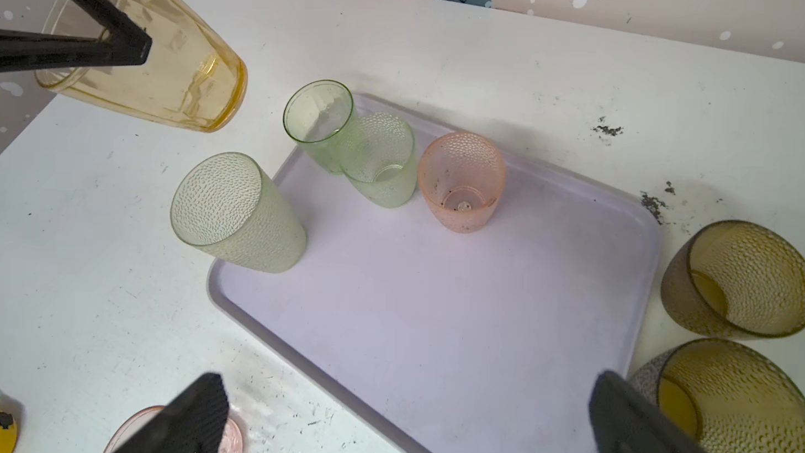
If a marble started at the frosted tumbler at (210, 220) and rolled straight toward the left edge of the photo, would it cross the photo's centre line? no
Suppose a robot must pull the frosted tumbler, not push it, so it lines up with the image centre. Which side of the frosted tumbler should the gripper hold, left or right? right
